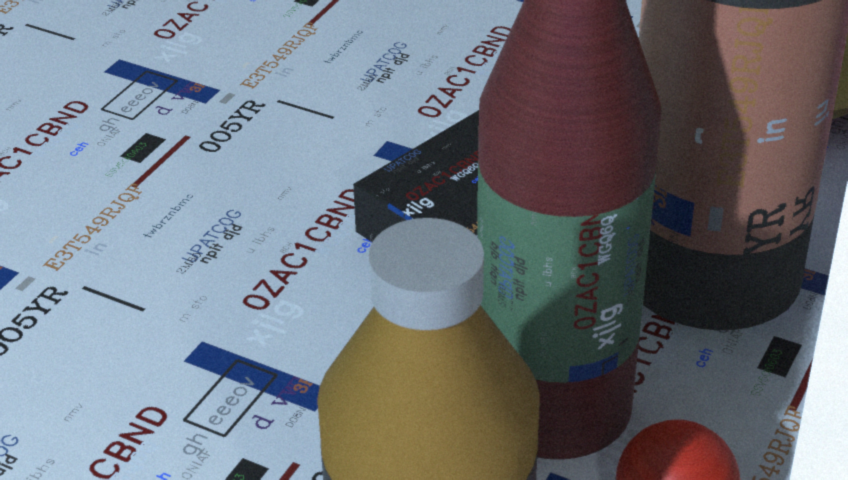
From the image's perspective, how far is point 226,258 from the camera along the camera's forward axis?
2.256ft

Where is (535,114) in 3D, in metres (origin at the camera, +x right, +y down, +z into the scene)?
(0.035, -0.039, 0.507)

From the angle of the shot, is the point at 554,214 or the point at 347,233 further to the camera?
the point at 347,233

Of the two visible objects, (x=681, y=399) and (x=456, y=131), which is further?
(x=456, y=131)

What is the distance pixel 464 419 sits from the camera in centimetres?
42.7

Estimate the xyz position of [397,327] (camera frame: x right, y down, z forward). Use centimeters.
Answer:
(-0.7, 2.3, 42.1)

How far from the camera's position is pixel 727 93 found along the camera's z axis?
577mm

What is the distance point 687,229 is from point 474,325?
8.48 inches

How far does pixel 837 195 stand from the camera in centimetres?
71.6

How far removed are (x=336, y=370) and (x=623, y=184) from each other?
0.420 feet

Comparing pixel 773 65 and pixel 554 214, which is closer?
pixel 554 214

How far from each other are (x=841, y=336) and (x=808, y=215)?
30.0 cm

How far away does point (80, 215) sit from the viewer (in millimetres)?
712

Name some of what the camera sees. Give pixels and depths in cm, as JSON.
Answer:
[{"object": "bottle", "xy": [428, 371], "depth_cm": 42.2}]

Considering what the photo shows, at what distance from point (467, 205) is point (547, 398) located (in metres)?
0.119

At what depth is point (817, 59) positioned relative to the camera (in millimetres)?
574

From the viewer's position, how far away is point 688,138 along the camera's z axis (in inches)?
23.48

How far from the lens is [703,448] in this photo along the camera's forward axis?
1.781ft
